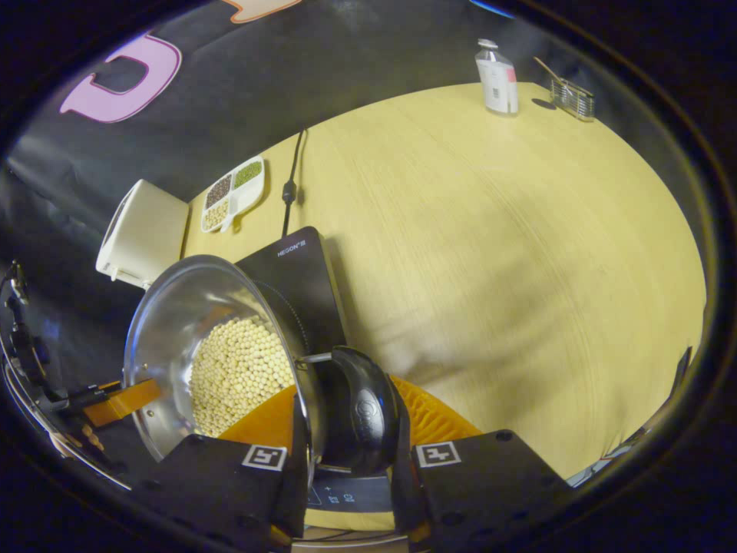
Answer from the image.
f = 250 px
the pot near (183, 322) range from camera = 22.5 centimeters.
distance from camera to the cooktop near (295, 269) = 22.4 centimeters.
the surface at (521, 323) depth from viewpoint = 19.5 centimeters.
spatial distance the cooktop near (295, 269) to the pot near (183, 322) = 16.1 centimeters.
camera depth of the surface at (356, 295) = 25.9 centimeters.
